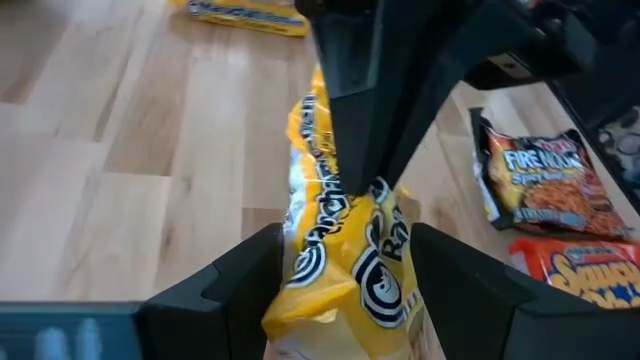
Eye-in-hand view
If a bug swapped left and right in a detector, which object would it wrongly call the right one, the red-orange packet at pixel (587, 268) or the yellow noodle packet at pixel (345, 314)? Answer: the yellow noodle packet
If you rotated the image a full 360 degrees, which side of the red-orange packet at pixel (587, 268) would the yellow noodle packet at pixel (345, 314) be on, left or right? Answer: left
If depth is the z coordinate along the optical axis, pointing away from the lens, is the depth of the red-orange packet at pixel (587, 268) higher than that of the yellow noodle packet at pixel (345, 314)? Answer: yes
